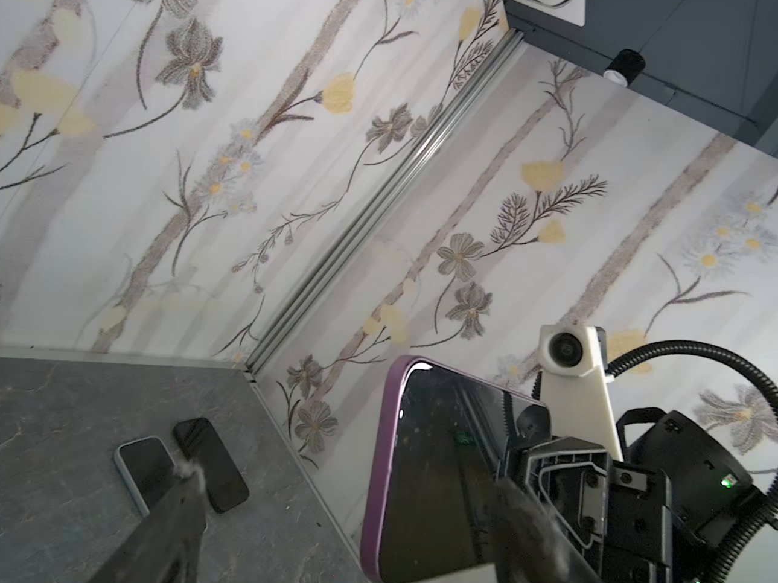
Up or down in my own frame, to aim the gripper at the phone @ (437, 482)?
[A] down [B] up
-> [A] down
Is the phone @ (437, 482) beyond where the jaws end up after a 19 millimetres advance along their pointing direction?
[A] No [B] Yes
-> [B] Yes
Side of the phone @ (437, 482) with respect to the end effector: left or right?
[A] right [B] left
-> [A] right
